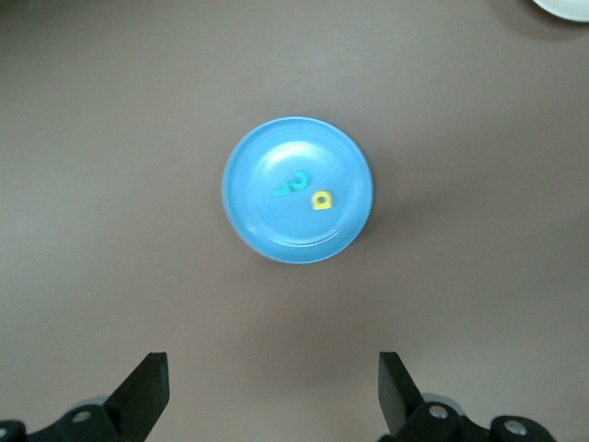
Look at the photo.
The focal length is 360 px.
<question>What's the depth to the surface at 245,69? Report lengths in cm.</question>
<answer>45.5 centimetres</answer>
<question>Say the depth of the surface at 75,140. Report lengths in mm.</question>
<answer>502 millimetres</answer>
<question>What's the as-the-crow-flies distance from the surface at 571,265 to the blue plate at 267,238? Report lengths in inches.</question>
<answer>16.6 inches</answer>
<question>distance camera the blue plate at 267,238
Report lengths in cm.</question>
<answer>50.5 centimetres</answer>
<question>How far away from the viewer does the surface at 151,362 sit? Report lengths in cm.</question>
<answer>13.7 centimetres</answer>
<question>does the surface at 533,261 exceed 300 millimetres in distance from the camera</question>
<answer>yes</answer>
